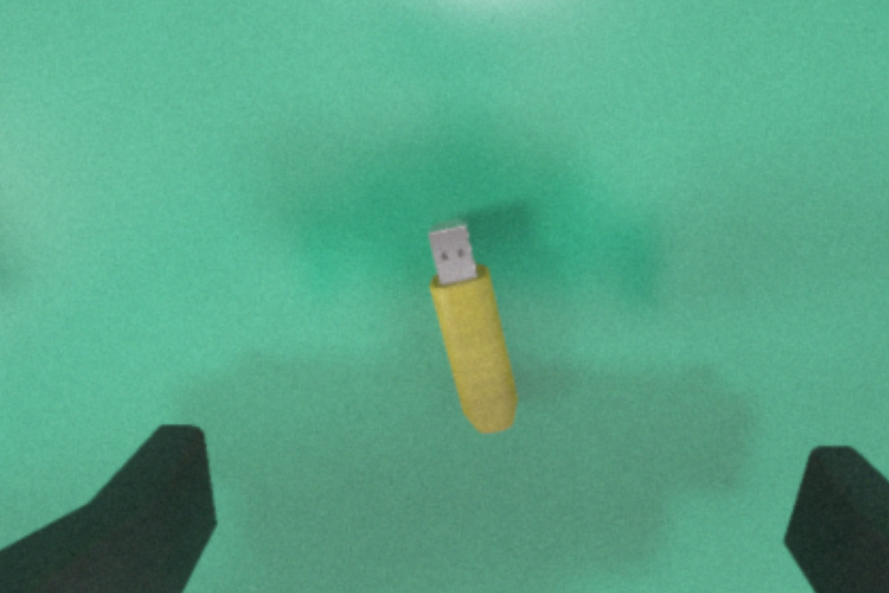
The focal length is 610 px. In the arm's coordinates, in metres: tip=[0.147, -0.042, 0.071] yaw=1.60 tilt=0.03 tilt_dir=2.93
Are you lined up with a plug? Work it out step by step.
Plug: pixel (472, 329)
Where the gripper would land: (492, 374)
Error right in the picture ≈ -0.006 m
Error up in the picture ≈ 0.011 m
Picture right, in the arm's axes = (cos(yaw), sin(yaw)) = (cos(1.60), sin(1.60)) = (-0.029, 1.000)
Picture up, in the arm's axes = (-sin(yaw), cos(yaw)) = (-1.000, -0.029)
Move = error right · picture right + error up · picture up = -0.006 · (-0.029, 1.000) + 0.011 · (-1.000, -0.029) = (-0.011, -0.006) m
Target = tip + move = (0.147, -0.042) + (-0.011, -0.006) = (0.136, -0.048) m
Length of the move = √((-0.011)² + (-0.006)²) = 0.013 m
Lined up (within 0.02 m)? 0.013 < 0.02, so yes
